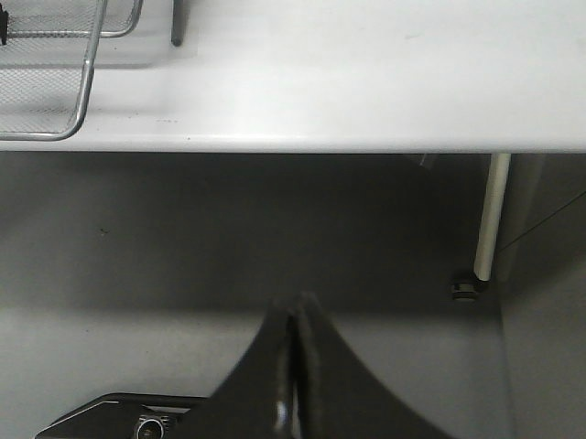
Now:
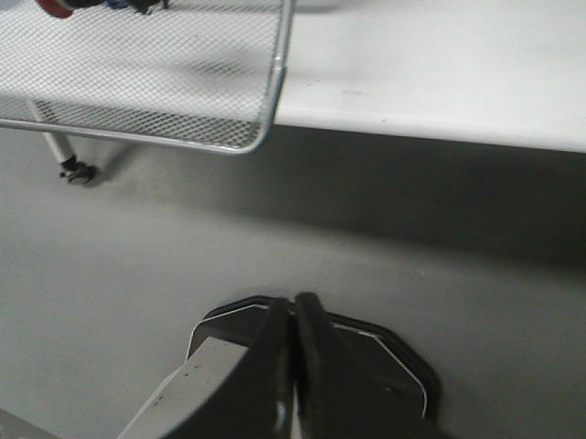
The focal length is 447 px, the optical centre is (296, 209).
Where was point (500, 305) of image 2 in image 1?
hidden
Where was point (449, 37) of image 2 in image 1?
[231, 84]
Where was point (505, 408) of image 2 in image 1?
out of view
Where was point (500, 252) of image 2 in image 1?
[337, 309]
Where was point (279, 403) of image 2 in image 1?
on the gripper
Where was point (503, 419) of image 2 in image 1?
out of view
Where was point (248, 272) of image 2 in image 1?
[97, 370]
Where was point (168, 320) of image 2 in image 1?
out of view
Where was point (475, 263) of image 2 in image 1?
hidden
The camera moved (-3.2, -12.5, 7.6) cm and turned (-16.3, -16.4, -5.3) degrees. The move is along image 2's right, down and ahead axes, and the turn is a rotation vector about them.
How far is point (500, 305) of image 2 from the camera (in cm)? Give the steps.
Same point in image 1: hidden, so can't triangulate
Estimated depth ≈ 87.9 cm
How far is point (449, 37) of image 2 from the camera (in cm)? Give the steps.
Same point in image 1: (231, 84)
Lens distortion: small
Corrected for the turn = (231, 84) rotated by (16.3, 16.4, 5.3) degrees = (381, -71)
Parallax in y = -71 - 37 = -108 px
Pixels from centre = -71 - 209 = -280 px
Depth = (focal length · move down - pixels from centre · move ahead) / parallax = (447 · (-12.5) - (-280) · 7.6) / (-108) = (-5587.5 - (-2128)) / (-108) = -3459.5 / (-108) = 32.0 cm
